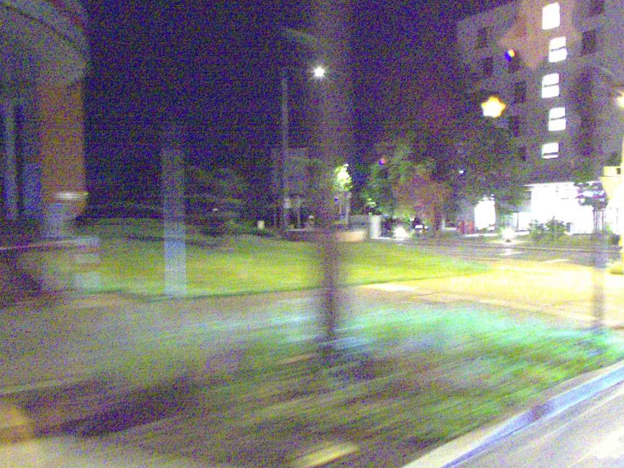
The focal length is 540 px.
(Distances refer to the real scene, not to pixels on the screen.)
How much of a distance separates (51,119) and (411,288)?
36000 millimetres

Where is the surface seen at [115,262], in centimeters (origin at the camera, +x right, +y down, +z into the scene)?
(-447, 61, 1205)

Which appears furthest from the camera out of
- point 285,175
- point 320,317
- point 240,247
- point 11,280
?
point 285,175

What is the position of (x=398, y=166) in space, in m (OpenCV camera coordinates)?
(6.14, -4.66, 39.27)

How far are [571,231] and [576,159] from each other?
23.2 feet

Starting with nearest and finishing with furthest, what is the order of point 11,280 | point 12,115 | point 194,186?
point 11,280 < point 194,186 < point 12,115

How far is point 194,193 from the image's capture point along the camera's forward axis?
20751 mm

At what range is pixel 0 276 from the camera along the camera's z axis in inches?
403

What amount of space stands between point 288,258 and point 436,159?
25.9 metres

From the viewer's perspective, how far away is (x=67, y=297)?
8.39 m

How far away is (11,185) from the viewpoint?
4638 cm

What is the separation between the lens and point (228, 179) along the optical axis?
1622 cm

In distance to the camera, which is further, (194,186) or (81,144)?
(81,144)

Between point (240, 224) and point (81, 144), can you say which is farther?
point (81, 144)

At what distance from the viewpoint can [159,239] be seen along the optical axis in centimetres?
1648

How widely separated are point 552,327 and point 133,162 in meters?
76.1

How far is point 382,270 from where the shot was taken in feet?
47.3

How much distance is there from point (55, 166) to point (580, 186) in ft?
137

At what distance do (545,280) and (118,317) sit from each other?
1113 cm

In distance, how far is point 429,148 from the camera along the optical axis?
1657 inches

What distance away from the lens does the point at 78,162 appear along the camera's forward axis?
40778 millimetres

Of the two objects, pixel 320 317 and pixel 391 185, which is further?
pixel 391 185

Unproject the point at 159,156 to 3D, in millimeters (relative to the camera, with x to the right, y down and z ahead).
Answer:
(-20034, -9696, 69904)
